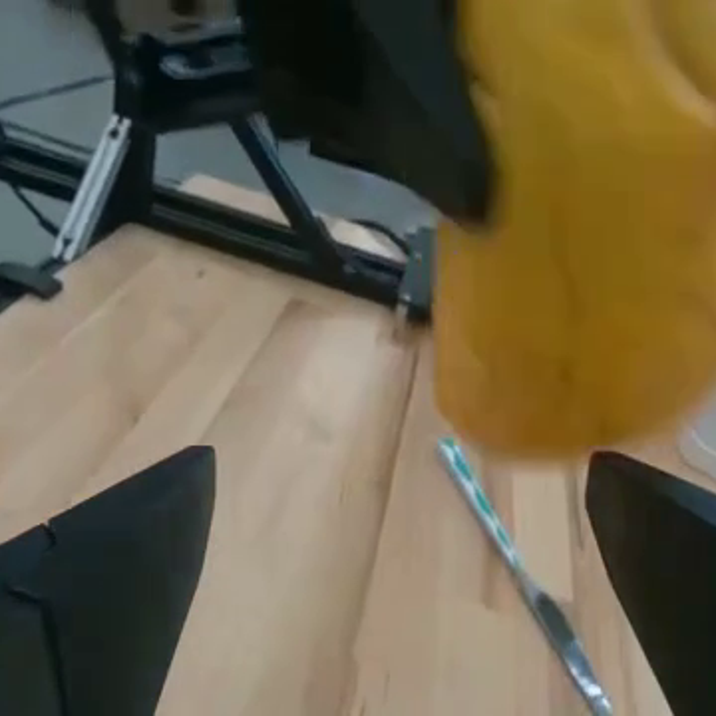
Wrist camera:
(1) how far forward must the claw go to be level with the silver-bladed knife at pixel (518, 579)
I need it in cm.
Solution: 24.9 cm
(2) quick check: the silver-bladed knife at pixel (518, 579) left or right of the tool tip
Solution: right
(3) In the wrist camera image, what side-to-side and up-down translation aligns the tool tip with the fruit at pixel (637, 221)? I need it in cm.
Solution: 2.7 cm to the right; 4.3 cm up
